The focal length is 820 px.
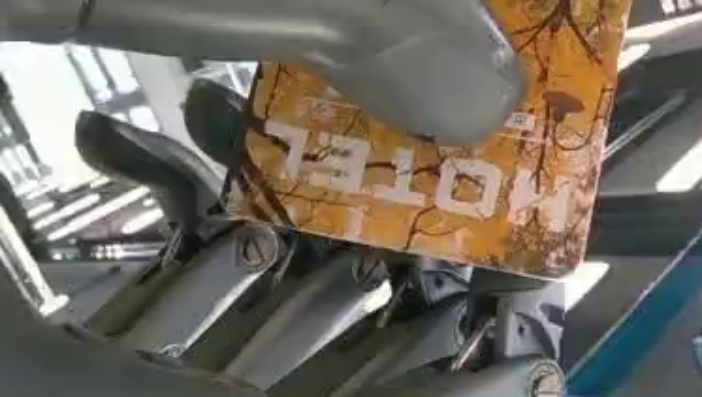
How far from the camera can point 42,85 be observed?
4306 millimetres

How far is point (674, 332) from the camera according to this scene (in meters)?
3.04

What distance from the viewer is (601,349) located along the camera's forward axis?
108.53 inches

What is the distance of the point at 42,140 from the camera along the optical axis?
4379 mm

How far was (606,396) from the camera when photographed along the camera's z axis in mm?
2750

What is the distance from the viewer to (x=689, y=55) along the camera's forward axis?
6.65 m

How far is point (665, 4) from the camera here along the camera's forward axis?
6.76m

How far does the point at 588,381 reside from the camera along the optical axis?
2.69 meters
